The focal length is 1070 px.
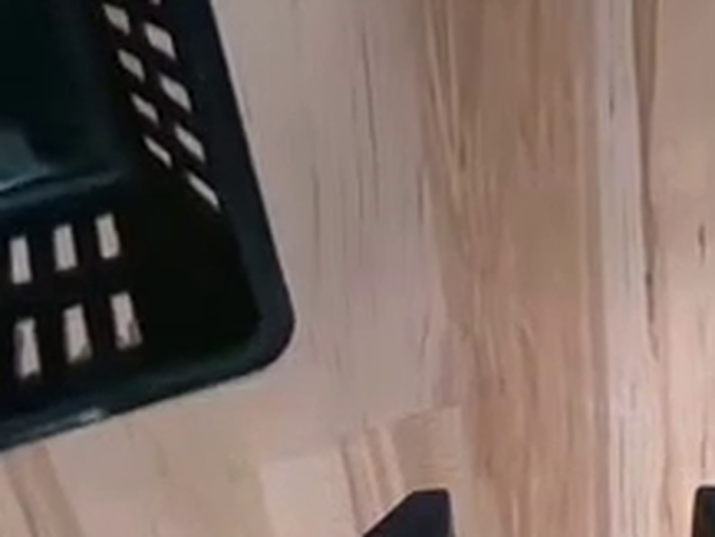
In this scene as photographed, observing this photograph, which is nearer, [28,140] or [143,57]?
[143,57]

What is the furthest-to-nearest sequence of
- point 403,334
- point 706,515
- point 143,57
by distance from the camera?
1. point 403,334
2. point 143,57
3. point 706,515

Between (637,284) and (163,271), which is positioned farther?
(637,284)

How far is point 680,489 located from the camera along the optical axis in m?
0.251

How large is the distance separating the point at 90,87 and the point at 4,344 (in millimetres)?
47

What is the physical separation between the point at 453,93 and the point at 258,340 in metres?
0.076

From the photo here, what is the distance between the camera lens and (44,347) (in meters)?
0.156

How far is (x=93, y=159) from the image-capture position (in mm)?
187

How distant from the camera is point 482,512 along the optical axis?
0.779 ft

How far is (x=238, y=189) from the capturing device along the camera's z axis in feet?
0.460

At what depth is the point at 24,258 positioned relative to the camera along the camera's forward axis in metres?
0.177

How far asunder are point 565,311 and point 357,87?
2.59 inches

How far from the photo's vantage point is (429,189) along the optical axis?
0.679 feet

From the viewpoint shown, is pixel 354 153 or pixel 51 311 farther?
pixel 354 153

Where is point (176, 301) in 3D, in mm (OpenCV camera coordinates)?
(-25, 5, 157)

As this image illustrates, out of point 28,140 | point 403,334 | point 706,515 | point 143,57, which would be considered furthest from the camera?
point 403,334

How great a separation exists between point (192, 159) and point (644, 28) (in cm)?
9.9

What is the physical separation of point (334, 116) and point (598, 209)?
58 millimetres

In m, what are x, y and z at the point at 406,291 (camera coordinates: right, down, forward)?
(0.010, 0.005, 0.213)

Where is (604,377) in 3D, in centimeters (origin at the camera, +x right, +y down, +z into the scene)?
(5.5, 2.4, 23.3)

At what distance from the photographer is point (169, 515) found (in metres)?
0.218

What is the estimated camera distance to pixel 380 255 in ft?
0.687
